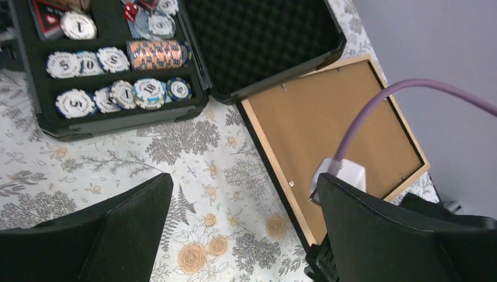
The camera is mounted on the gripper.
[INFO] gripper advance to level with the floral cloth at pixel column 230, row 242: 5.0 cm
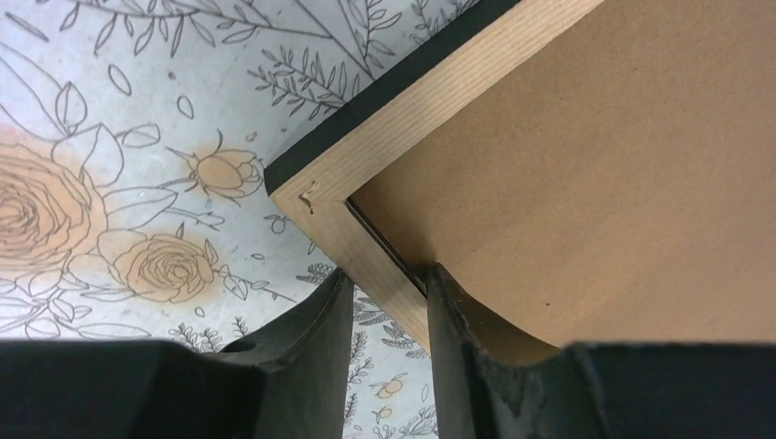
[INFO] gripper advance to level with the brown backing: 2.9 cm
